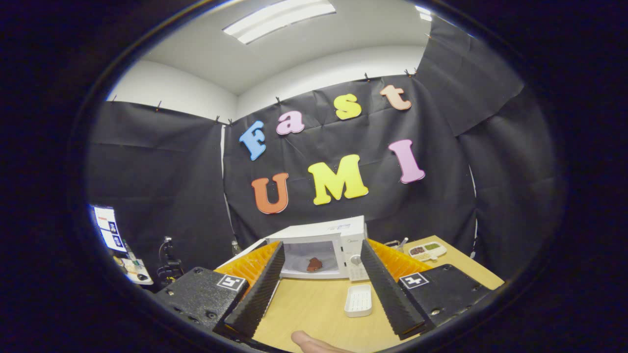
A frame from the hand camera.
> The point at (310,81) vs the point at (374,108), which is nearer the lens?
Closer: the point at (374,108)
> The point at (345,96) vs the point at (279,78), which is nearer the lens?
Closer: the point at (345,96)
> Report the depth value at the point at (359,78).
It's roughly 1.073 m from the lens.
